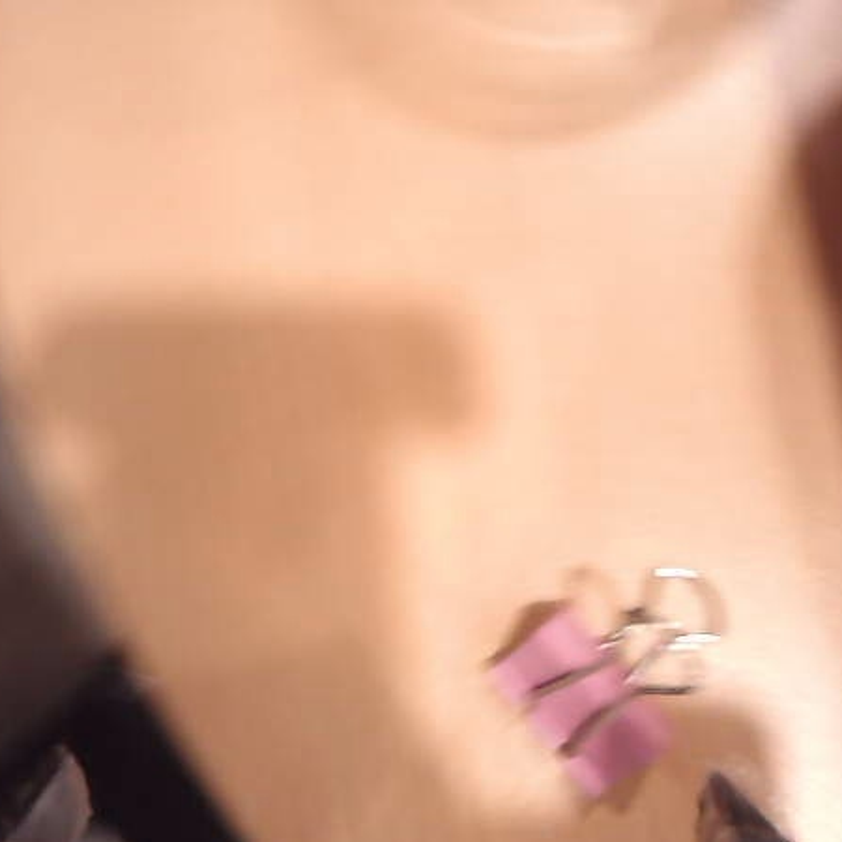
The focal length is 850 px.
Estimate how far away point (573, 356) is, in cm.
15.2
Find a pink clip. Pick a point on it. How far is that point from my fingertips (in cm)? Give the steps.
Where the fingertips would meet: at (382, 777), depth ≈ 9.6 cm
Pink clip: at (610, 730), depth ≈ 14.1 cm
Forward = object depth - fingertip depth = 14.1 - 9.6 = 4.5 cm
Right of the fingertips ≈ 3.4 cm
Down from the fingertips ≈ 1.0 cm
Straight-line distance = sqrt(forward^2 + right^2 + down^2) = sqrt(4.5^2 + 3.4^2 + 1.0^2) = 5.7 cm
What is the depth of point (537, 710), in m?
0.142
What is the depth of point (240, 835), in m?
0.143
